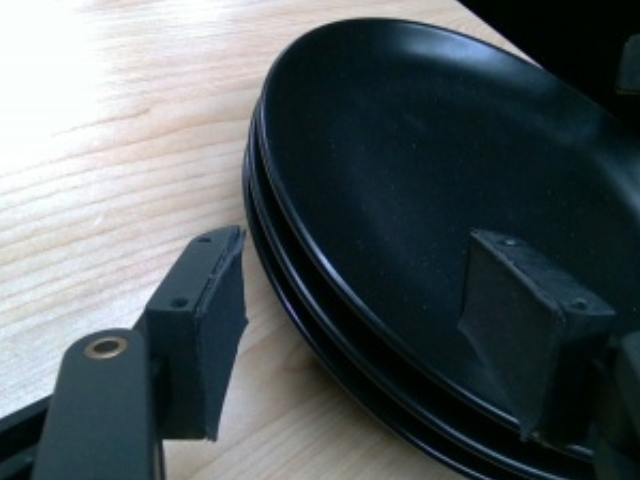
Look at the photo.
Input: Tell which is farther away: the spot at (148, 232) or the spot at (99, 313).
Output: the spot at (148, 232)
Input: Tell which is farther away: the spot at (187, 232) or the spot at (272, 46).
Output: the spot at (272, 46)
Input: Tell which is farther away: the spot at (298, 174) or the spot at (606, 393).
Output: the spot at (298, 174)
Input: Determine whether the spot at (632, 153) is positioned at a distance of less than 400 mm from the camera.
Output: yes
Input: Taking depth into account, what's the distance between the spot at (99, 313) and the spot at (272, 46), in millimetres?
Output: roughly 193 mm
